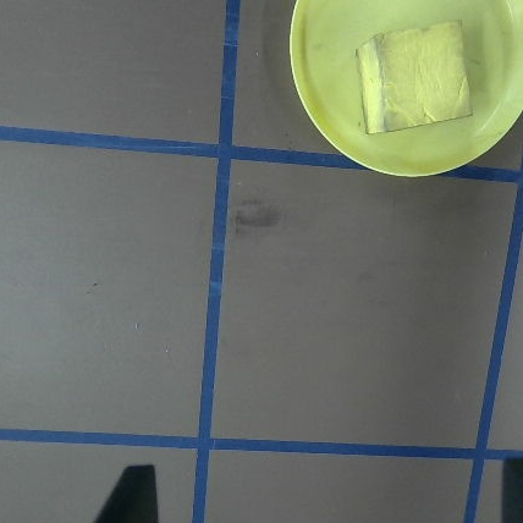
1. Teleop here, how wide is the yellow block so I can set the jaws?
It's about 0.072 m across.
